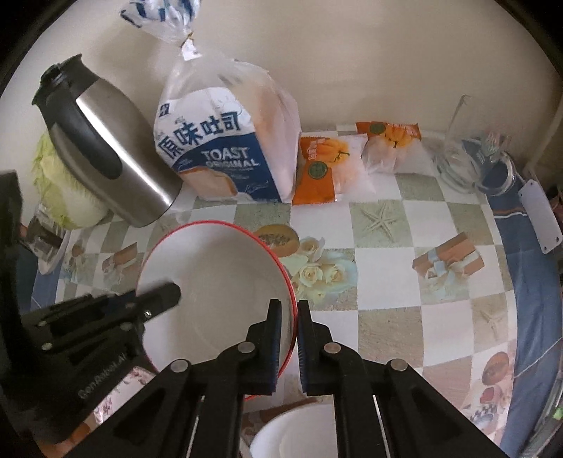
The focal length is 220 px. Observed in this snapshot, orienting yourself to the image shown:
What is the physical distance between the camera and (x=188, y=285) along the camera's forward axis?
0.16m

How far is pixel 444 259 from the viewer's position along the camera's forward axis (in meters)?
0.19

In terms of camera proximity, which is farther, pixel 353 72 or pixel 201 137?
pixel 353 72

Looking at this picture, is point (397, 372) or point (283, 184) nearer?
point (397, 372)

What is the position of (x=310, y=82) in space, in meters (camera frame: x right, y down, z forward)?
(0.035, -0.231, 0.236)

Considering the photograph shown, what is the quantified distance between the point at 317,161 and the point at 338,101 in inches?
5.41

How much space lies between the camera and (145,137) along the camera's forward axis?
0.21 meters

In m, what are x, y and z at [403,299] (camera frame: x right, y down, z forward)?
(0.115, 0.050, 0.185)

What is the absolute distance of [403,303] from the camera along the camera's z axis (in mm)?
184

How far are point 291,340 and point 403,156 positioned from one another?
0.783 ft

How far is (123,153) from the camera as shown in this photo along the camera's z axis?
0.609ft

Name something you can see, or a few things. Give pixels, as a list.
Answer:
- glass jug (471,165)
- floral plate (116,391)

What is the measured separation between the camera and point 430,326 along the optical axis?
6.65 inches

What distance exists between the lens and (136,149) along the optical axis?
19.8cm

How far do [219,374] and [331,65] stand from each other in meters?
0.33

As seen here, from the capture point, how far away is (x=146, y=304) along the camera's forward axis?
11.5cm

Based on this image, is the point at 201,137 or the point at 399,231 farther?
the point at 399,231

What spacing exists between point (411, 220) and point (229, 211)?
0.713ft
